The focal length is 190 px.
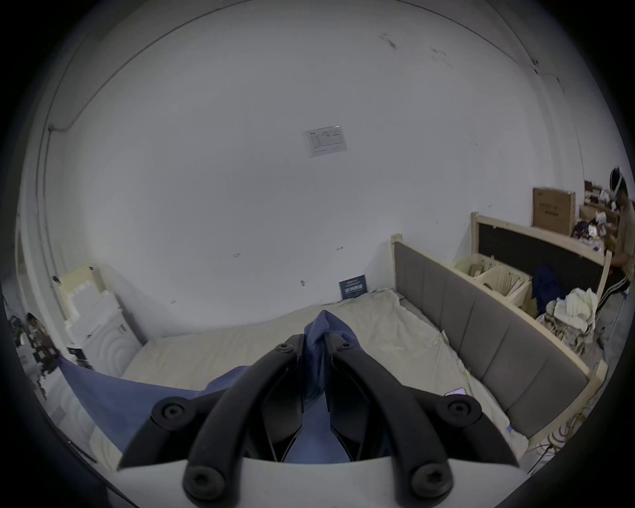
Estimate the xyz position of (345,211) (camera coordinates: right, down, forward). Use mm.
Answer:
(162, -251, 1060)

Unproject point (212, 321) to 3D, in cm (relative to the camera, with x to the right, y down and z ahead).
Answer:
(-76.1, 48.5, 116.3)

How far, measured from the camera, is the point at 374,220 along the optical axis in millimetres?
1093

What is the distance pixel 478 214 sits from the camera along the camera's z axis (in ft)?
3.71

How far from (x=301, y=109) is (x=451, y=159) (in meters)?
1.08

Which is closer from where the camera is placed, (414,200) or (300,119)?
(300,119)

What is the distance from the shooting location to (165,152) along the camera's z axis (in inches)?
31.90

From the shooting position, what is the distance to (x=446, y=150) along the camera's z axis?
1001mm

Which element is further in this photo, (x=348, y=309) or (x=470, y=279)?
(x=348, y=309)

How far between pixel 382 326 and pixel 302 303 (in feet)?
1.79

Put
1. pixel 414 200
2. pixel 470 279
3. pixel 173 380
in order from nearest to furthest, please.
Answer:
pixel 470 279, pixel 173 380, pixel 414 200

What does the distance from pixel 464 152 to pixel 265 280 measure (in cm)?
173.3

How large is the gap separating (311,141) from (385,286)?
3.397 feet

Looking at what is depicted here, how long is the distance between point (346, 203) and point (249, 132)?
69.1cm

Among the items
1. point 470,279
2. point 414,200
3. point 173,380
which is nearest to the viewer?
point 470,279

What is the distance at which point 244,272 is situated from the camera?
1.09 meters

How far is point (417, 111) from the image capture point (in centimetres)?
90.6

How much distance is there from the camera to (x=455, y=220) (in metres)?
1.16

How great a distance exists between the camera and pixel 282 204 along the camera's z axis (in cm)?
101.1

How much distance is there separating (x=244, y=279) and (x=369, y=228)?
830 millimetres

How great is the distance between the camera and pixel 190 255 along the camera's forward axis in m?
1.02

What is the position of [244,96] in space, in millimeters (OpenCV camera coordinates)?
(-429, -920, 786)

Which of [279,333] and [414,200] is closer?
[279,333]
